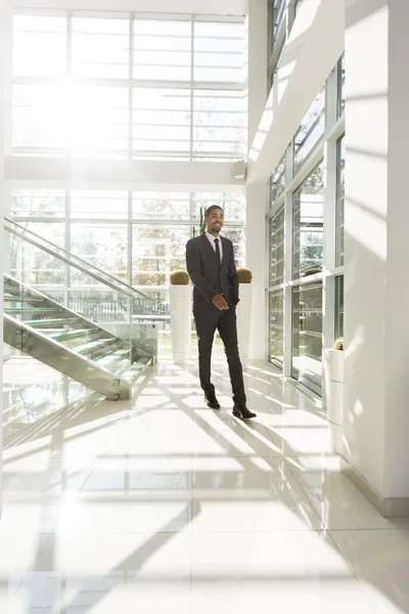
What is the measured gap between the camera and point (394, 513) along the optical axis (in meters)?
1.86

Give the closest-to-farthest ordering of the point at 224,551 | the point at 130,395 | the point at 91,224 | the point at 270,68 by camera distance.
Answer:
the point at 224,551 → the point at 130,395 → the point at 270,68 → the point at 91,224

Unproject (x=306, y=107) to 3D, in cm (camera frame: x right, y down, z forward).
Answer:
(106, -208, 448)

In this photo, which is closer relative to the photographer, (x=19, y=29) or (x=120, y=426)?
(x=120, y=426)

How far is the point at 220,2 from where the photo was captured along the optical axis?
8141mm

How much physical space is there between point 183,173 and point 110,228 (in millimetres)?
2244

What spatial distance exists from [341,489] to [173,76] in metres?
8.92

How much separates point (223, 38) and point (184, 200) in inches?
134

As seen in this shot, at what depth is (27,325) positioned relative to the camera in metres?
4.23

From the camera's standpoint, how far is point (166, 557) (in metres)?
1.53

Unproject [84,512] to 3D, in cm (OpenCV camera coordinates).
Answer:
(-53, 90, 188)

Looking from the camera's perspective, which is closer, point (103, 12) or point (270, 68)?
point (270, 68)

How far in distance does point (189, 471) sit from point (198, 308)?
1577 millimetres

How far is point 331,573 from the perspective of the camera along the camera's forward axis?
144 cm

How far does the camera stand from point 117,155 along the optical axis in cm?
870

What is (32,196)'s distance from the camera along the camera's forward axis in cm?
870

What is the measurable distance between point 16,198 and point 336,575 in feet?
29.4

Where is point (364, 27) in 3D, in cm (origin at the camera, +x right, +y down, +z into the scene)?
(80, -140, 215)

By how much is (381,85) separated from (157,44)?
8374 mm

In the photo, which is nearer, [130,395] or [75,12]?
[130,395]

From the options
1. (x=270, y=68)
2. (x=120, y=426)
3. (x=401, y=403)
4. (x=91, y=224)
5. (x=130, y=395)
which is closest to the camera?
(x=401, y=403)

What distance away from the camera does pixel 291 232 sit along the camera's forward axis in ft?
17.8

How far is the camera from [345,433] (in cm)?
237
